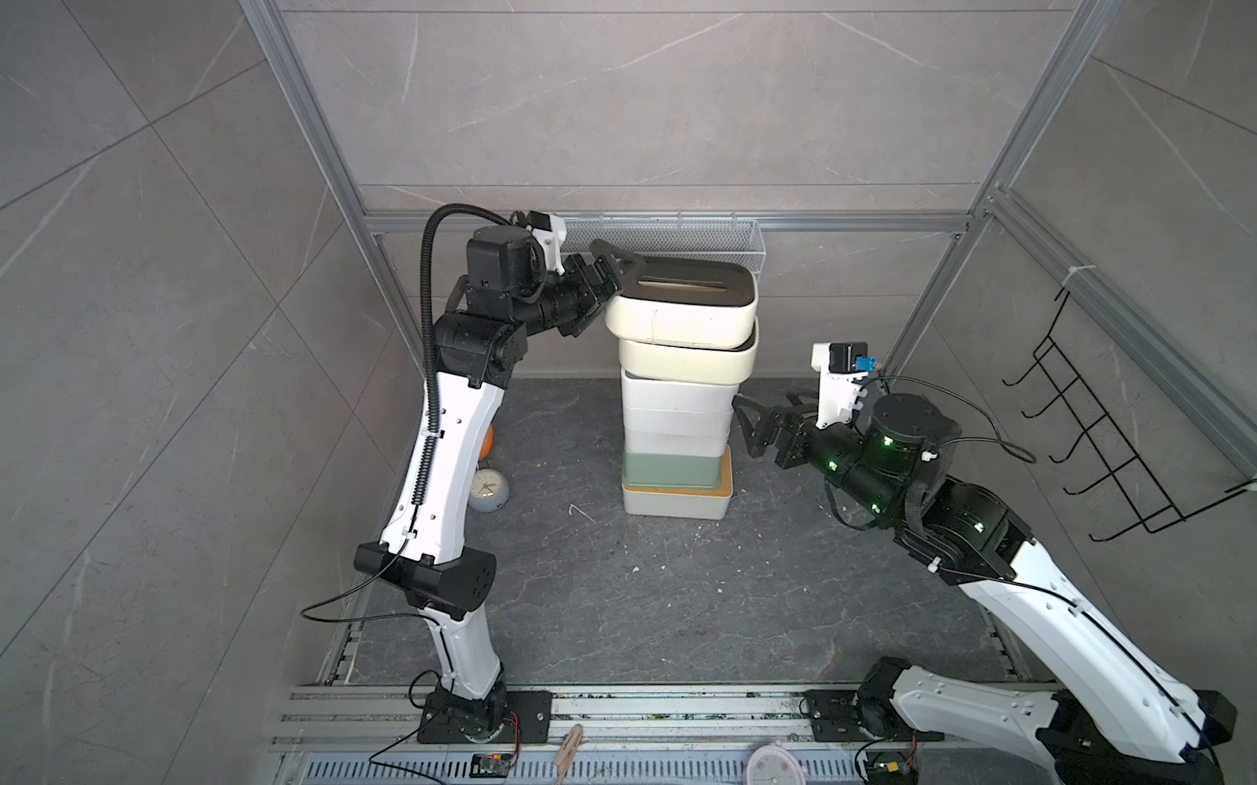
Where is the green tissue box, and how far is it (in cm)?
(639, 469), 90.2 cm
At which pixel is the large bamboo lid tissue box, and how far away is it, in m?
(685, 503), 0.962 m
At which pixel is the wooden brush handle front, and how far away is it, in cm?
(576, 734), 72.7 cm
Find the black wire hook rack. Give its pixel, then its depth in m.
(1154, 513), 0.599 m
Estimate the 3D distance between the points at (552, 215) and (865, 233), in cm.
68.3
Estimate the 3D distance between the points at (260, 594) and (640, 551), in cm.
60.8
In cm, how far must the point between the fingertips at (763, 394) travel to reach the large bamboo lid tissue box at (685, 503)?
41.5
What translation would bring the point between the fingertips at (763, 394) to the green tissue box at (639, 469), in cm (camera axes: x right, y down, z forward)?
-15.6, 12.7, 29.7
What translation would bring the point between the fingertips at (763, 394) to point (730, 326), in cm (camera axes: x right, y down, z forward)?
-3.9, -8.9, 1.2
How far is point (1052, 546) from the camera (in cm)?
78.7
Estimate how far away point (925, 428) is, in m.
0.405
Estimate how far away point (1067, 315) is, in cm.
75.7
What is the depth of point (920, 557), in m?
0.429
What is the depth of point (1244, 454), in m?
0.515
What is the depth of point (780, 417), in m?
0.506
